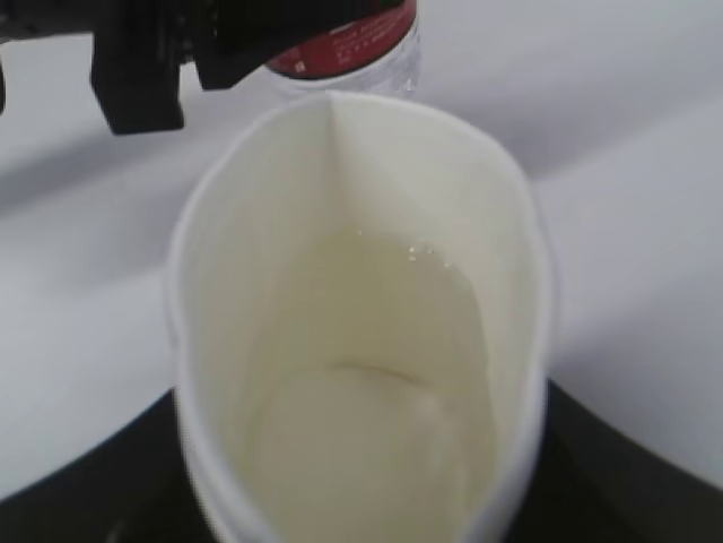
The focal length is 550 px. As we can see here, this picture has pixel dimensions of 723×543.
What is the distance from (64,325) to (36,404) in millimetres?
47

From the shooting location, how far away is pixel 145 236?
1.100 feet

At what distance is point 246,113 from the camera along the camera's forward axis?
1.352ft

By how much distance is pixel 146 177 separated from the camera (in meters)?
0.38

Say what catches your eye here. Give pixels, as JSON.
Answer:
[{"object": "cup", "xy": [362, 341]}]

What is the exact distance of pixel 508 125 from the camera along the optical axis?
339 mm

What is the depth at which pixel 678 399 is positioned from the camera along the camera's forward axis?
0.21 metres

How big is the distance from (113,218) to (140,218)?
0.066ft

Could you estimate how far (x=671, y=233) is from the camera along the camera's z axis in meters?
0.26

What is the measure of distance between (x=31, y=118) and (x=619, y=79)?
46.2cm

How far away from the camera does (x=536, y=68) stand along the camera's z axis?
37.5 centimetres

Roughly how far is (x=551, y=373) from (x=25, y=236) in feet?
1.08

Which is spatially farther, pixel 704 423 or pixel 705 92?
pixel 705 92

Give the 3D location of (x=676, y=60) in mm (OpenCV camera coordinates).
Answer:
(195, -119, 349)

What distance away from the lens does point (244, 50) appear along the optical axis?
21.4 cm

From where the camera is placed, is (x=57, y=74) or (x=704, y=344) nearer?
(x=704, y=344)

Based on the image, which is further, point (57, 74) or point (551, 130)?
point (57, 74)

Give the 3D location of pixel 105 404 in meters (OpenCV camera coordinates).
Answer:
(-0.118, 0.070, 0.256)
